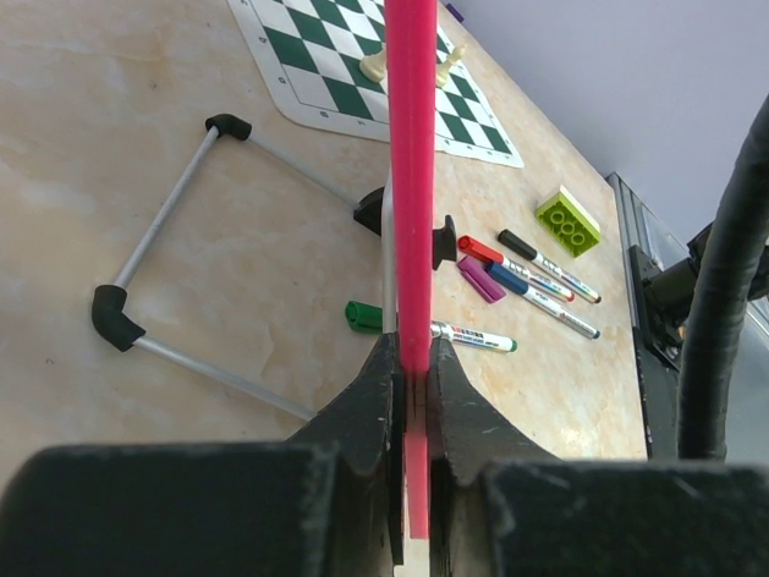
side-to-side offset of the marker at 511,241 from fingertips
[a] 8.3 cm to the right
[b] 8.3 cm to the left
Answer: a
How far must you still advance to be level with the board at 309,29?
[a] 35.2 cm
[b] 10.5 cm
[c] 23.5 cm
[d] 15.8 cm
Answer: a
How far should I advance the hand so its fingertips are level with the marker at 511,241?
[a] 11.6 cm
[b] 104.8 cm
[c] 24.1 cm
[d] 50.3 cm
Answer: c
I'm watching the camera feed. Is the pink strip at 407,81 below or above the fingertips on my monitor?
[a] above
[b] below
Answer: a
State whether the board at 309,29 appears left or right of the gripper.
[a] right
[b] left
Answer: b
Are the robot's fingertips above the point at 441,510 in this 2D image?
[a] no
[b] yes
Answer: b
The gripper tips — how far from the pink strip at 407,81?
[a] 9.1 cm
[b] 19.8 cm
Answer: a
